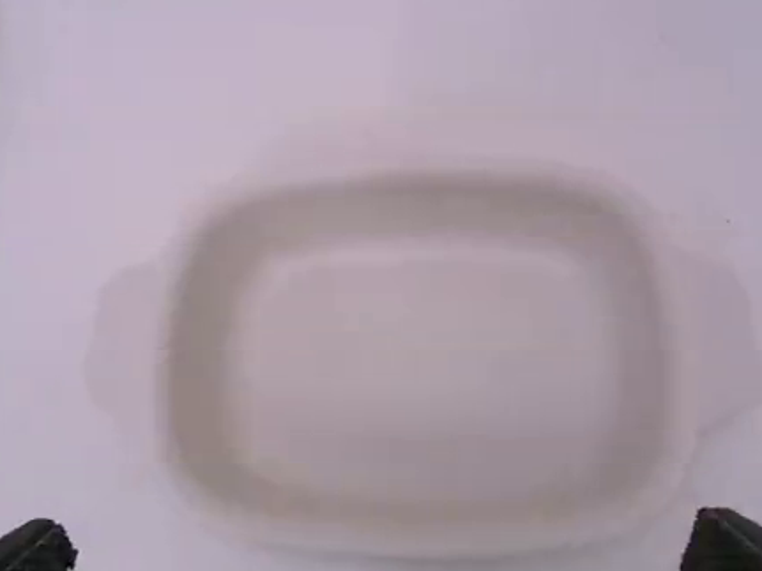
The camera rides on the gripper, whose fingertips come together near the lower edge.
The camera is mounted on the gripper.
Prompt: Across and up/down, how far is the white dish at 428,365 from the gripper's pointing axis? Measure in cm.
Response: Shift 2.0cm to the right and 7.2cm down.

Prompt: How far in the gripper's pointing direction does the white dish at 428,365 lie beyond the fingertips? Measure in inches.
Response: Roughly 6.7in ahead of the tips.

